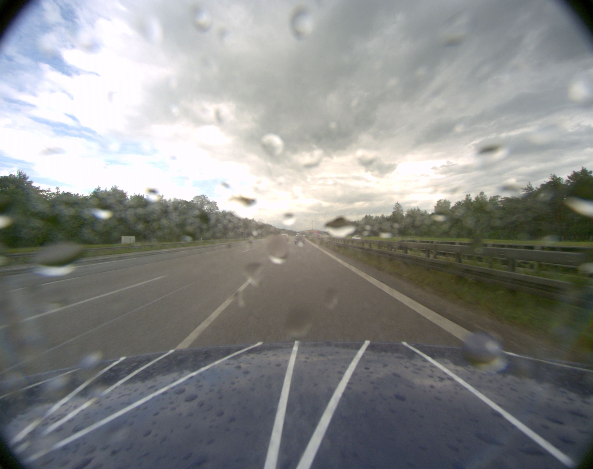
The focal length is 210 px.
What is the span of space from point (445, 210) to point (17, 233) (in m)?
99.1

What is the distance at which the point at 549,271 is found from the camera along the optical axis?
3.25 meters

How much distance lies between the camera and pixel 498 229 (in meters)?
57.6

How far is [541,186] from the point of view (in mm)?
47011

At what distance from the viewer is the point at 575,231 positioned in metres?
37.5

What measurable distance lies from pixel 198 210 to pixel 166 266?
6050cm

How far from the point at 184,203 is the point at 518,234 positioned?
291 feet

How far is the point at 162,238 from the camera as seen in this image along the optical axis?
4816cm

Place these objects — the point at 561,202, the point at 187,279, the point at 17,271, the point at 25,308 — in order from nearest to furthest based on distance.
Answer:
1. the point at 25,308
2. the point at 187,279
3. the point at 17,271
4. the point at 561,202

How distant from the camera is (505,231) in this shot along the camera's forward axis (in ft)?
162

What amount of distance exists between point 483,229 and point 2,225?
10515 cm

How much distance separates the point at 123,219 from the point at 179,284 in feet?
164

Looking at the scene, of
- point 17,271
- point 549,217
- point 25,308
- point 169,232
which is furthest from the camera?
point 169,232

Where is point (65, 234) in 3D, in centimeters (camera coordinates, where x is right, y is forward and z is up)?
(-3091, 2774, 28)

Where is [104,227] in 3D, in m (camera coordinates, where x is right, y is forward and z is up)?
(-30.36, 32.75, 1.50)

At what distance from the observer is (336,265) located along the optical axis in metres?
10.8

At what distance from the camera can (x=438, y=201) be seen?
76027 millimetres

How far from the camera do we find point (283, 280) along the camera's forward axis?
761 cm

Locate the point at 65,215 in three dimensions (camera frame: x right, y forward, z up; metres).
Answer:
(-32.52, 29.14, 2.97)

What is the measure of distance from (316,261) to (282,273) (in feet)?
13.1

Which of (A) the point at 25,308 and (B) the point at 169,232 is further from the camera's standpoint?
(B) the point at 169,232

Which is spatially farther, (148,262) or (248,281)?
(148,262)
